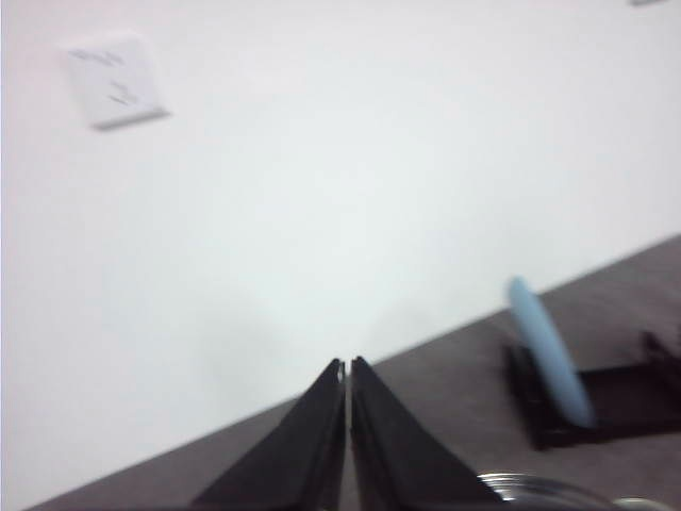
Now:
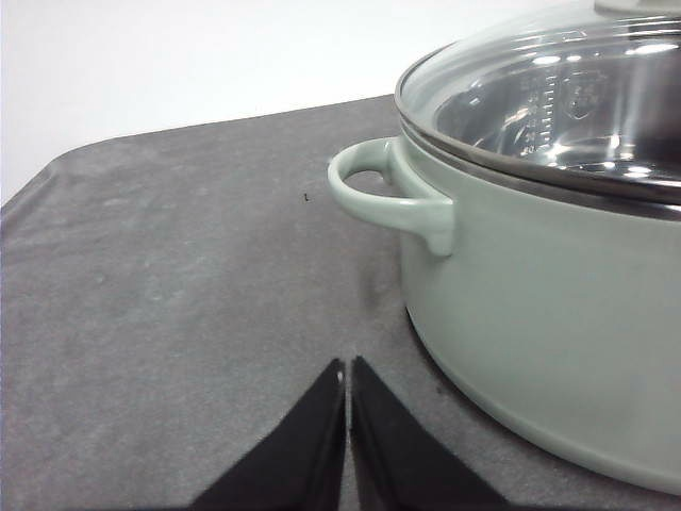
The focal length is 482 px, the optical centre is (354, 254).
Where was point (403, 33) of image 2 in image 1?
[293, 350]
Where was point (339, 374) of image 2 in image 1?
on the gripper
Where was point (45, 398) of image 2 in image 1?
out of view
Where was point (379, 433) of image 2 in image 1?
on the gripper
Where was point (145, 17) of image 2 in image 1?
[50, 400]
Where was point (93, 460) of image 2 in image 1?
out of view
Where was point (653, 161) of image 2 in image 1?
out of view
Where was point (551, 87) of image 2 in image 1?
out of view
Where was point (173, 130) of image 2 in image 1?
[84, 485]
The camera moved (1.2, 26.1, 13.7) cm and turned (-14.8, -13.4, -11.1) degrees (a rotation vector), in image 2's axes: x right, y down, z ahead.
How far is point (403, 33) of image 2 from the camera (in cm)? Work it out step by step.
In image 1: (293, 350)
Lens distortion: small
With the camera's turn undone = (293, 350) rotated by (14.8, 13.4, 11.1) degrees = (401, 222)
Parallax in y = 222 - 33 = 189 px
Pixels from centre = 222 - 254 = -32 px
Depth = (focal length × move down - pixels from centre × move ahead) / parallax = (482 × 26.1 - (-32) × 13.7) / 189 = (12580.2 - (-438.4)) / 189 = 13018.6 / 189 = 68.9 cm
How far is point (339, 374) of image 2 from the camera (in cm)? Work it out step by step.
In image 1: it moves with the camera, so can't triangulate
Depth by eye ≈ 12.1 cm
